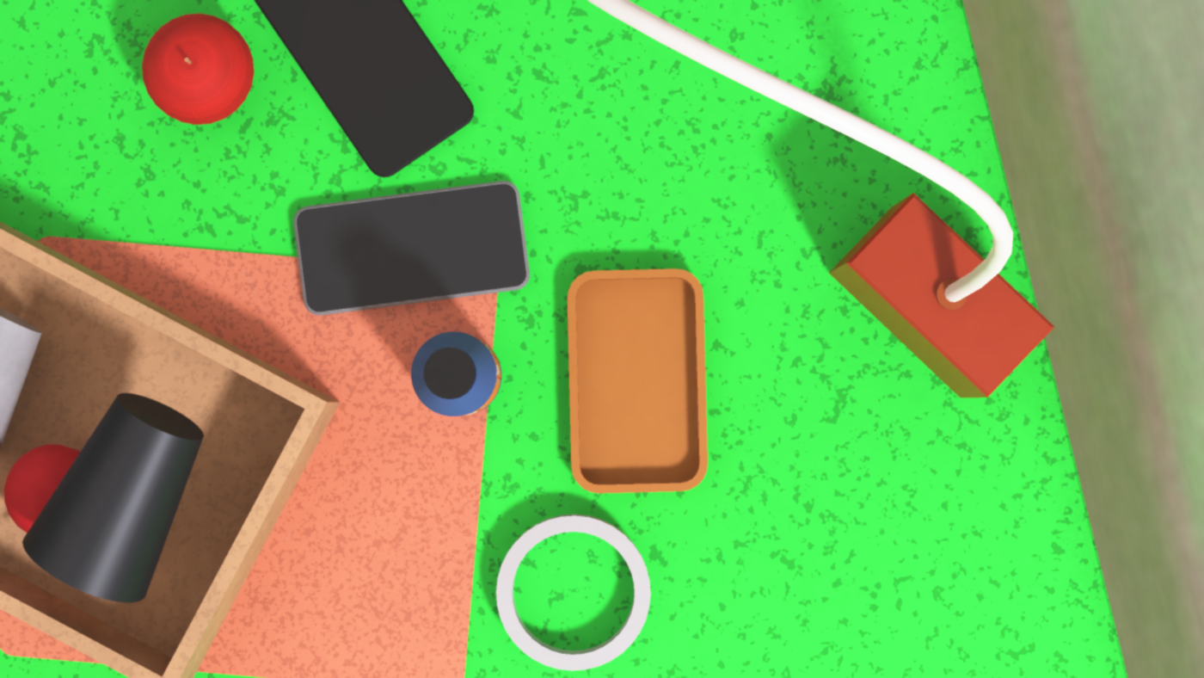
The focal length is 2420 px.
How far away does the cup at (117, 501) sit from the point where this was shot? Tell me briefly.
139 centimetres from the camera.
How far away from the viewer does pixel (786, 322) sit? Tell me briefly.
Roughly 153 centimetres.
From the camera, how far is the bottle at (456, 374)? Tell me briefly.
About 140 centimetres from the camera.
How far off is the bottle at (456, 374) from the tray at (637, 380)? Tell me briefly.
Roughly 16 centimetres in a straight line.
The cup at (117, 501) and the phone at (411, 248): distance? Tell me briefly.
The distance is about 25 centimetres.
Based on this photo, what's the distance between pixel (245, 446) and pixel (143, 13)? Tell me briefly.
Best guess: 28 centimetres.
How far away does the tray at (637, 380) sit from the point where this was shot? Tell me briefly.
Its depth is about 152 centimetres.
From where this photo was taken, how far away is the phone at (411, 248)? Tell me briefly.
About 152 centimetres from the camera.
